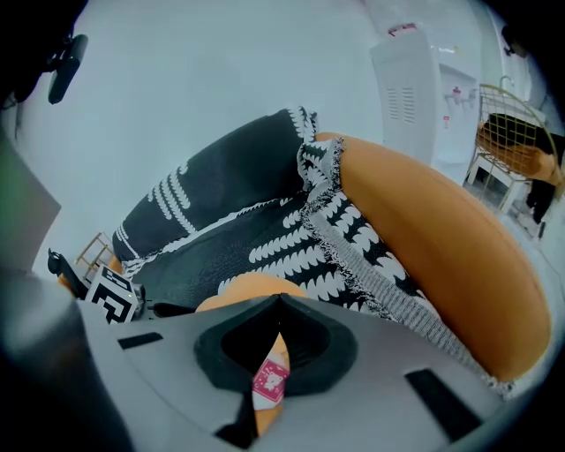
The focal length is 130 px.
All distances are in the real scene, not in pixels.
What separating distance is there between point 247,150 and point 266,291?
41.6 centimetres

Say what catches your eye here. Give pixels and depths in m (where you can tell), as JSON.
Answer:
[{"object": "pillow", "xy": [243, 287], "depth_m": 0.193}, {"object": "pink tag", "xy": [269, 382]}, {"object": "wire basket", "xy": [516, 133]}, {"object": "white appliance", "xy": [410, 80]}]

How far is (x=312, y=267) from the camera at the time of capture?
239mm

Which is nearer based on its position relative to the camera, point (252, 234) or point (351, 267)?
point (351, 267)

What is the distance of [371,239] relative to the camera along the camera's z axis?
18.0 cm

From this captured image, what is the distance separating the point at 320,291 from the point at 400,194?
0.606ft

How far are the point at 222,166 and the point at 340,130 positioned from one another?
46.5cm

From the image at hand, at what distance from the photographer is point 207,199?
0.465 m

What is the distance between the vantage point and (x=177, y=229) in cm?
53.1

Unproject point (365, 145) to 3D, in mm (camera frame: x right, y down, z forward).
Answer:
(156, -161, 207)

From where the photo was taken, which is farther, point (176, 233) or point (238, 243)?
point (176, 233)

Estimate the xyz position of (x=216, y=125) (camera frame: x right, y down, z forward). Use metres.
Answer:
(-0.241, -0.371, 0.378)

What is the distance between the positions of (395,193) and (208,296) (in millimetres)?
407

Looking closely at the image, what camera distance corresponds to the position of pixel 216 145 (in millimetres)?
392

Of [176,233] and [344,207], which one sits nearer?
[344,207]

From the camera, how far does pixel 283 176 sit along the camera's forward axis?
1.402 feet

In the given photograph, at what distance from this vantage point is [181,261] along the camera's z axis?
0.426 meters

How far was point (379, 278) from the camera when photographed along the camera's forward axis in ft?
0.460
